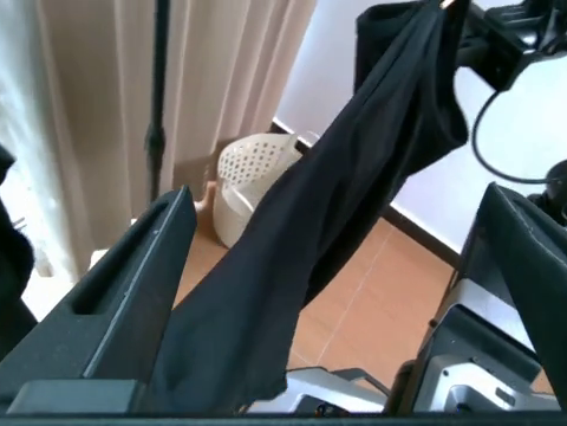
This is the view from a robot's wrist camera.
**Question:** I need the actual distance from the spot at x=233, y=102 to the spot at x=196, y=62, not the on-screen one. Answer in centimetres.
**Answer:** 27.4 centimetres

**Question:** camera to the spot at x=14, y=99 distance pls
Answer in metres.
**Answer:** 0.674 metres

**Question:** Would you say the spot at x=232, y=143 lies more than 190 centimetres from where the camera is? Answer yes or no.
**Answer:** no

